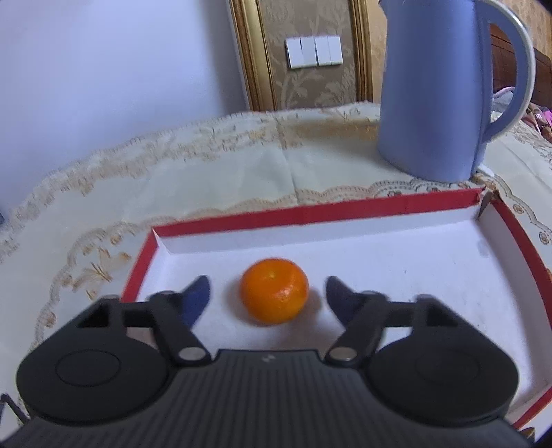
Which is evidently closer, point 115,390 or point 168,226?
point 115,390

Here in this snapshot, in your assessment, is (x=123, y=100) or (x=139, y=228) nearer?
(x=139, y=228)

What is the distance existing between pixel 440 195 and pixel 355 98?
0.701 metres

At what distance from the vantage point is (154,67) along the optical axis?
64.2 centimetres

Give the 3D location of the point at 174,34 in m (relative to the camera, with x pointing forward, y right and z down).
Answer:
(0.594, -0.284, -0.554)

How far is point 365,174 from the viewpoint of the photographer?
28.8cm

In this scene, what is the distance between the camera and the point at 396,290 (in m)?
0.167

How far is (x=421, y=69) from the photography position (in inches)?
7.85

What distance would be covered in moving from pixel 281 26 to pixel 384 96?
1.670ft

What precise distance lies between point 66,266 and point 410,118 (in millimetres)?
445

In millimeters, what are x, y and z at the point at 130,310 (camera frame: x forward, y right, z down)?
(81, -51, 34)

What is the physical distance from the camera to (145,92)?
0.681m

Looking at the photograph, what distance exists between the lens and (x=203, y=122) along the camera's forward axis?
50.9 centimetres

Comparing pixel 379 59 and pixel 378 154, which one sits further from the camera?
pixel 379 59

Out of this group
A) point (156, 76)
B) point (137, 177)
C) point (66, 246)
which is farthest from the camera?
point (156, 76)

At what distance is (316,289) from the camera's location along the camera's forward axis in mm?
181

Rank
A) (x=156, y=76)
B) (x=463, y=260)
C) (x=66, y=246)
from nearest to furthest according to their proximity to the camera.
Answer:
(x=463, y=260)
(x=66, y=246)
(x=156, y=76)

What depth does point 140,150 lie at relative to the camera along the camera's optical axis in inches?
17.98

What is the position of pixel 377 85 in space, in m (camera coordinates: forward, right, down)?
(0.760, 0.387, -0.463)

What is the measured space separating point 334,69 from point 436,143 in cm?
59.2

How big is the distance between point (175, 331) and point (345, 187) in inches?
9.53

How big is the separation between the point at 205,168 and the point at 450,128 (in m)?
0.317

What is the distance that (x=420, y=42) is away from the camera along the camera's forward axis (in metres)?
0.182
